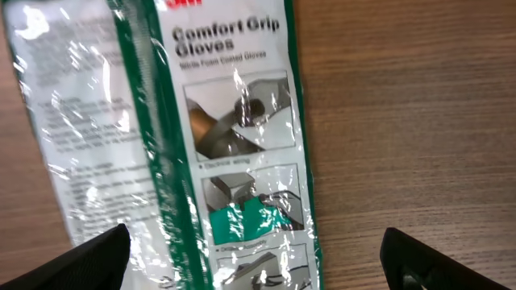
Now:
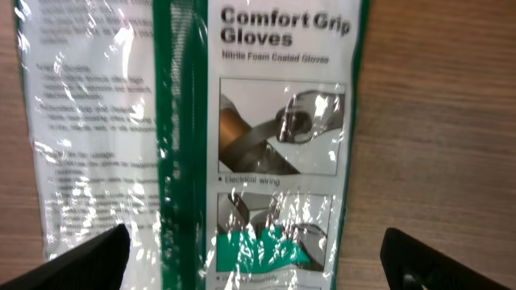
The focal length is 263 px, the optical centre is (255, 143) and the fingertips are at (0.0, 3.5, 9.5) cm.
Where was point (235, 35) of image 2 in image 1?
[187, 49]
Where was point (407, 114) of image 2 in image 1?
[349, 84]
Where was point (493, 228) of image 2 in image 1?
[447, 167]
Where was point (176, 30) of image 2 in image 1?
[140, 55]
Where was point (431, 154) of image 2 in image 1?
[377, 113]
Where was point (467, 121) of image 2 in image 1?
[403, 80]
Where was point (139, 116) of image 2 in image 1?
[125, 128]
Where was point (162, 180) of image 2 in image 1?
[154, 177]
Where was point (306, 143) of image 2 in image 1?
[264, 124]
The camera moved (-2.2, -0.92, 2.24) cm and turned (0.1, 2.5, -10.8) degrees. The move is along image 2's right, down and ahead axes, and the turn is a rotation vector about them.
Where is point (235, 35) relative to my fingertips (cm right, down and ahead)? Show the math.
In image 1: (187, 49)
Lens distortion: small
With the camera's turn undone = (187, 49) rotated by (-0.1, -2.5, 10.8) degrees = (194, 36)
Disparity in x = 194 - 235 = -41 px
Pixels from centre = 194 - 255 = -61 px
Depth = (focal length * move right - pixels from centre * move ahead) / disparity = (263 * (-2.2) - (-61) * 2.24) / (-41) = (-578.6 - (-136.64)) / (-41) = -441.96 / (-41) = 10.8 cm
Right of the camera = (x - centre x) * depth / focal length = (235 - 255) * 10.8 / 263 = -0.8 cm
Down from the camera = (y - centre y) * depth / focal length = (35 - 143) * 10.8 / 263 = -4.4 cm
From the fingertips = (right, down, depth) - fingertips = (-0.8, -4.4, 10.8) - (0.0, 3.5, 9.5) = (-0.8, -7.9, 1.3) cm
Between the fingers? no
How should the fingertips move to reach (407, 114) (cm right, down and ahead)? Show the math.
In image 1: (349, 84)
Lens distortion: small
With the camera's turn undone = (349, 84) rotated by (-0.1, -2.5, 10.8) degrees = (345, 103)
Disparity in x = 345 - 407 = -62 px
Pixels from centre = 345 - 255 = 90 px
Depth = (focal length * move right - pixels from centre * move ahead) / disparity = (263 * (-2.2) - 90 * 2.24) / (-62) = (-578.6 - 201.6) / (-62) = -780.2 / (-62) = 12.6 cm
Right of the camera = (x - centre x) * depth / focal length = (407 - 255) * 12.6 / 263 = 7.3 cm
Down from the camera = (y - centre y) * depth / focal length = (114 - 143) * 12.6 / 263 = -1.4 cm
From the fingertips = (right, down, depth) - fingertips = (7.3, -1.4, 12.6) - (0.0, 3.5, 9.5) = (7.3, -4.9, 3.1) cm
Between the fingers? no
